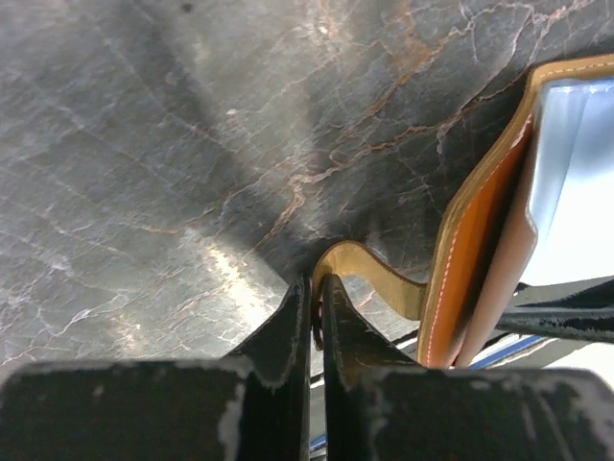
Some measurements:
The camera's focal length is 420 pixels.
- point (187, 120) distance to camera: 10.0 centimetres
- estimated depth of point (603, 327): 10.6 centimetres
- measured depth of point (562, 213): 14.6 centimetres
